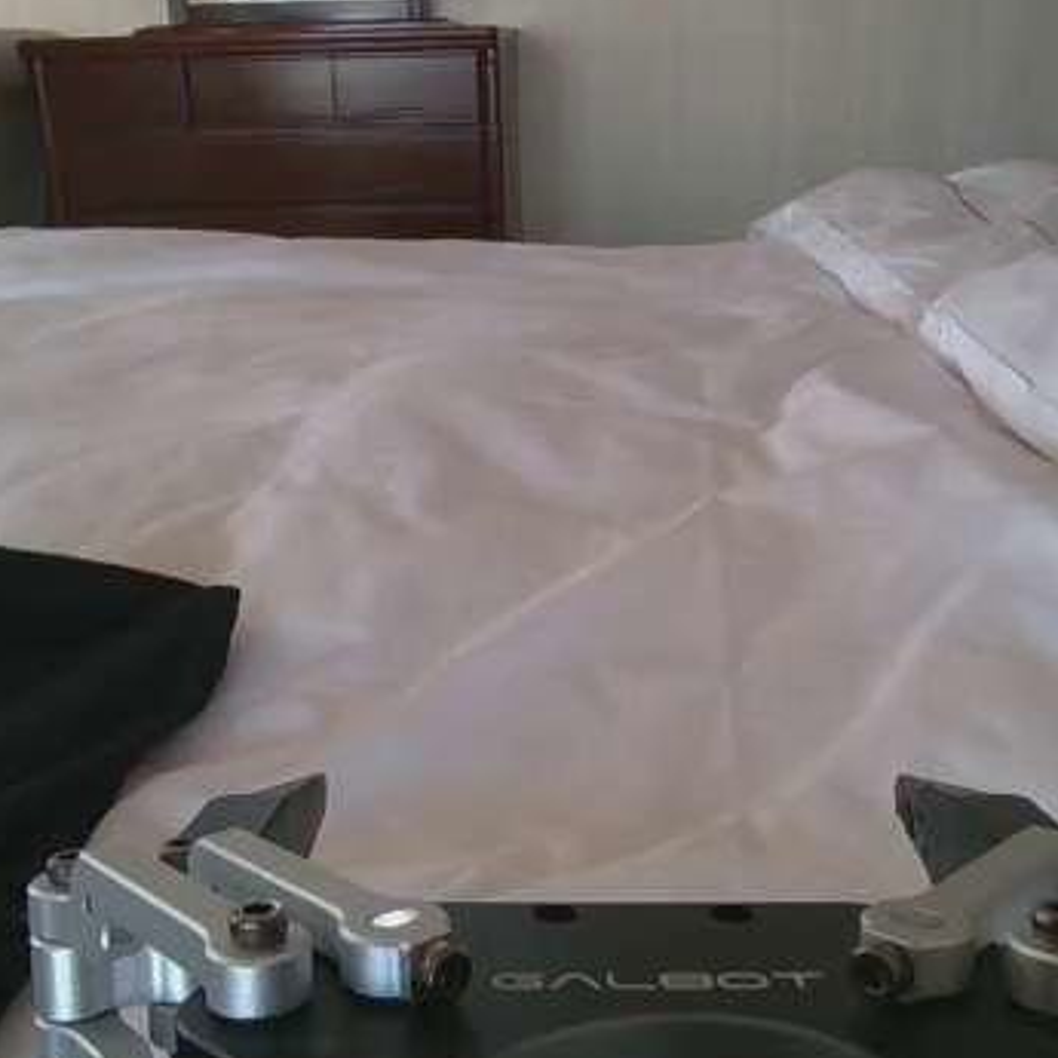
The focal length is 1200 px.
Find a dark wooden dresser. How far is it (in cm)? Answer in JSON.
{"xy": [268, 130], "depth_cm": 290.2}
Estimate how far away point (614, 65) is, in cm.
325.4
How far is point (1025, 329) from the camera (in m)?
0.817
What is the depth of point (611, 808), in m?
0.417
